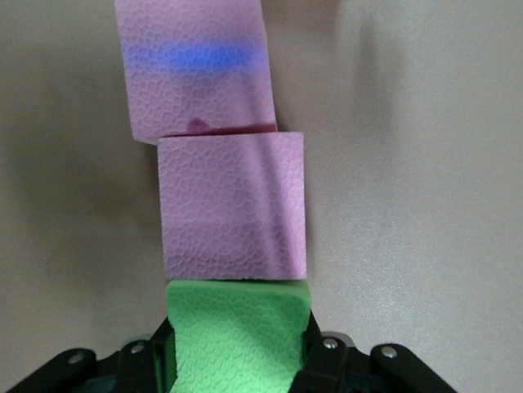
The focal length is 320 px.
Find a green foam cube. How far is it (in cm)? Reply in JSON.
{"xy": [239, 332], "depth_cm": 12.5}
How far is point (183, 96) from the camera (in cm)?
13.1
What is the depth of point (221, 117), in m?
0.132
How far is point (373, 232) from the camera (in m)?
0.183
